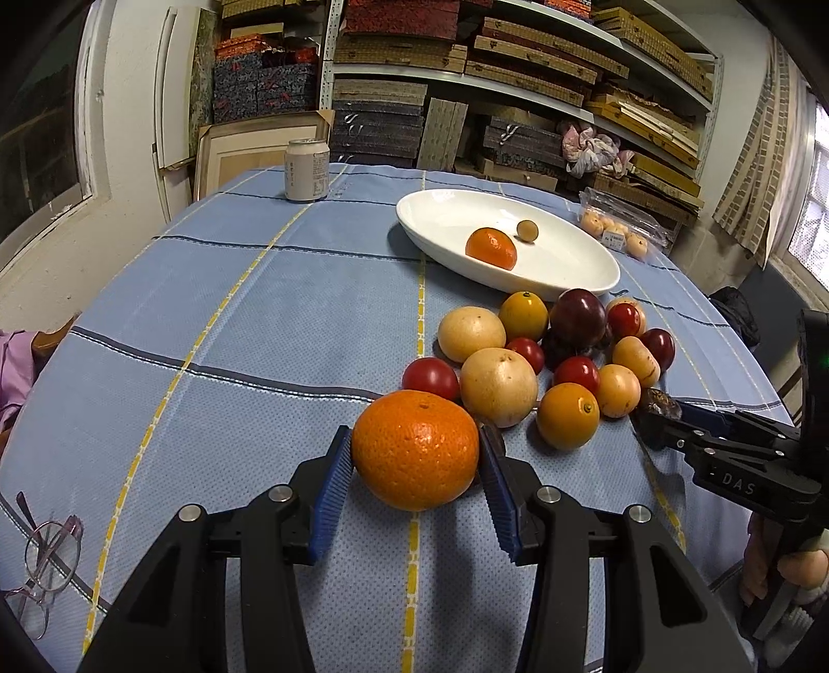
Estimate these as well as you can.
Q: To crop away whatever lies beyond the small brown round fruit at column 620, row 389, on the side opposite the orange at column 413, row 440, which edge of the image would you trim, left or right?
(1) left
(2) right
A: 2
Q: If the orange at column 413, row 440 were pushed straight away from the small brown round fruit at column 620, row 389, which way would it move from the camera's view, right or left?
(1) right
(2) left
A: 2
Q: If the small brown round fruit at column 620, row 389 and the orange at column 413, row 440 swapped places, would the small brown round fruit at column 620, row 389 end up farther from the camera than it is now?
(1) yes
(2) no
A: 2
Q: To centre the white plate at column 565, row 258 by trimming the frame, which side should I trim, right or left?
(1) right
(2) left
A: 2
